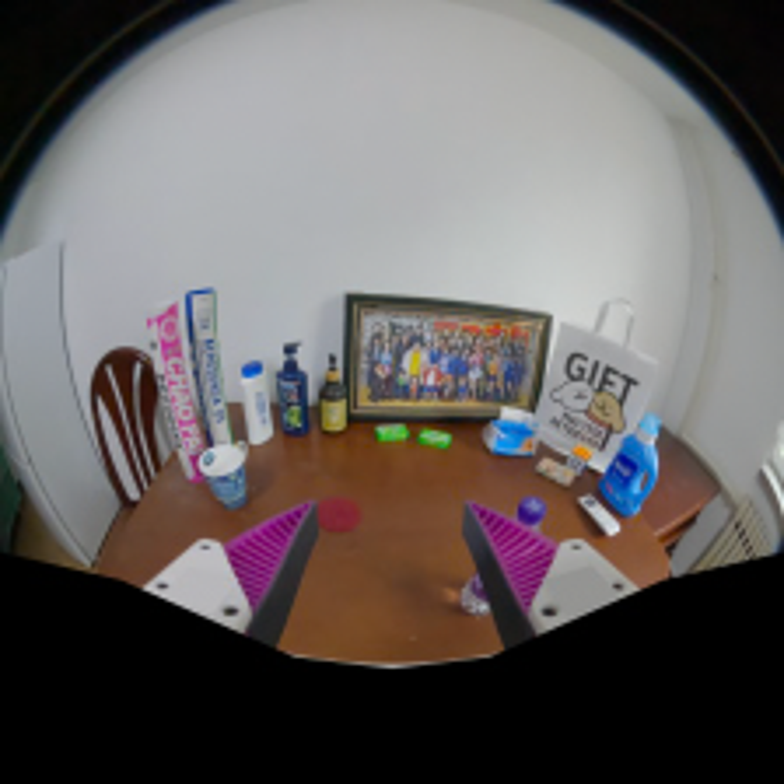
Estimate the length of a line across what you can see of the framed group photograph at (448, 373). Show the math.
Real size ≈ 32.9 cm
Opposite edges: (448, 302), (448, 418)
Apparent size = 418 - 302 = 116 px
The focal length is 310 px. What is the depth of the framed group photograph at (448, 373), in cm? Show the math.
Distance from the camera = focal length · real size / apparent size = 310 · 32.9 / 116 = 87.9 cm
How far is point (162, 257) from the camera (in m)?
0.648
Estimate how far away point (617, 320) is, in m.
0.919
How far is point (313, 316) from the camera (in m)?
0.810
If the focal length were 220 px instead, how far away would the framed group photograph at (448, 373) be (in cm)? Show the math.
Distance from the camera = focal length · real size / apparent size = 220 · 32.9 / 116 = 62.4 cm
